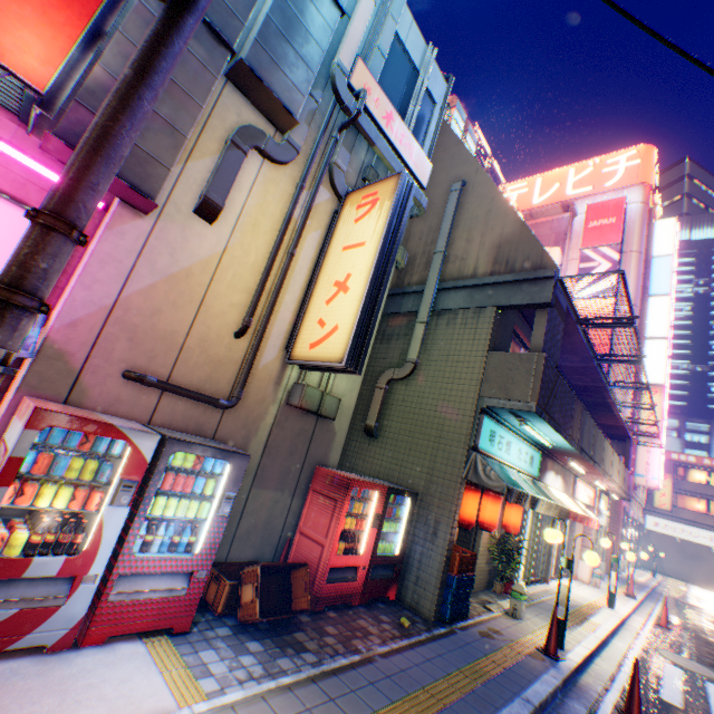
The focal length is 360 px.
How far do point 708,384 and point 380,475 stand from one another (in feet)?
263

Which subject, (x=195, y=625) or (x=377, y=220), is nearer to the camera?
(x=195, y=625)

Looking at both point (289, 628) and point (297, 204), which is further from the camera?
point (297, 204)

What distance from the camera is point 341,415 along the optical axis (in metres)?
7.19

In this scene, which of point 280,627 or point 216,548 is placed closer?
point 216,548

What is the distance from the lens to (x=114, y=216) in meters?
4.29

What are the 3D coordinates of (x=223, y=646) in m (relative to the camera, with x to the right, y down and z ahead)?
(-1.54, 3.35, 4.13)

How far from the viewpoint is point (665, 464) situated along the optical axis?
40312 mm

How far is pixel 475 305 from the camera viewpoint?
8.55 meters

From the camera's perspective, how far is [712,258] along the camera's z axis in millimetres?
68000

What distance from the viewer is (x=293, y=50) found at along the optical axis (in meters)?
5.52

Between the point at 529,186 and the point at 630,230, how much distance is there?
36.4ft

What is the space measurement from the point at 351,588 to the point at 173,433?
416cm

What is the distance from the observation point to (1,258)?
3.90 metres

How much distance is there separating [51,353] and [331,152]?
535 cm

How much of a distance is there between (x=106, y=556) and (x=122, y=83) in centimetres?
402

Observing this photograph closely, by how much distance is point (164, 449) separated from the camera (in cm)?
390

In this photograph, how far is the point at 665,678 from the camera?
7.82m

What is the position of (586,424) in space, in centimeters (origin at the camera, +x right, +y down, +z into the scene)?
(660, 194, 1027)

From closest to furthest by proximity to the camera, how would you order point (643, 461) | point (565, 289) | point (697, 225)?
point (565, 289)
point (643, 461)
point (697, 225)

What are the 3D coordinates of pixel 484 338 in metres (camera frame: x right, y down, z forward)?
(2.90, -0.42, 8.10)

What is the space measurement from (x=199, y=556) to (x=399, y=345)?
677 centimetres

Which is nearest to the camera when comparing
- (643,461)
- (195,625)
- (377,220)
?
(195,625)
